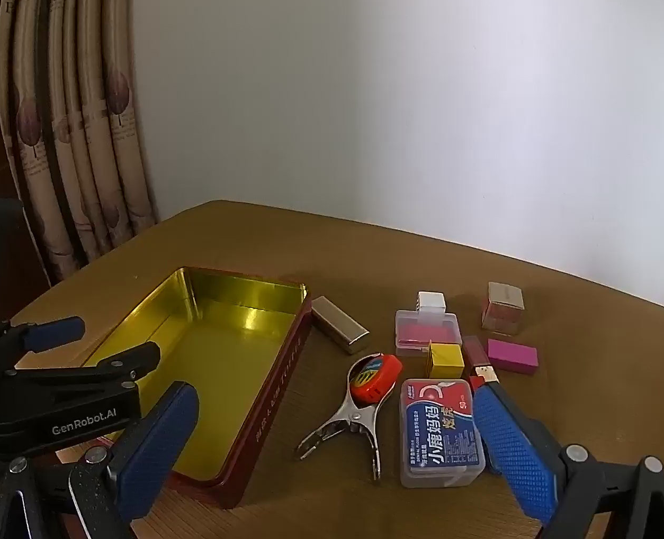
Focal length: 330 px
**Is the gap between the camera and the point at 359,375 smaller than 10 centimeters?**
no

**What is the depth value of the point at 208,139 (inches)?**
Roughly 28.5 inches from the viewpoint.

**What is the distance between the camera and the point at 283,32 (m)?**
Around 0.509 meters.

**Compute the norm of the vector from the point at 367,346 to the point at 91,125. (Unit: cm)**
That's roughly 98.1 centimeters.

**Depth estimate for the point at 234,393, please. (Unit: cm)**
Close to 28.3 centimeters.

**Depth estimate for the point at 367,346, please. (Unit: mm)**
About 338 millimeters from the camera.

